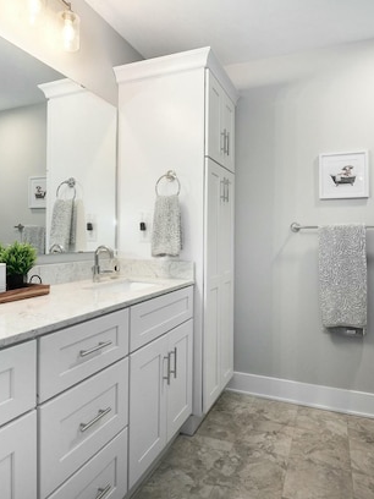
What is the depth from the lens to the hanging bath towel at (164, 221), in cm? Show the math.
Edge pixels: (166, 195), (166, 256)
Real size parallel to the image plane ≈ 35.5 cm
Apparent size = 256 − 195 = 61 px
Focal length ≈ 340 px
Depth = focal length × real size / apparent size = 340 × 35.5 / 61 = 197.9 cm
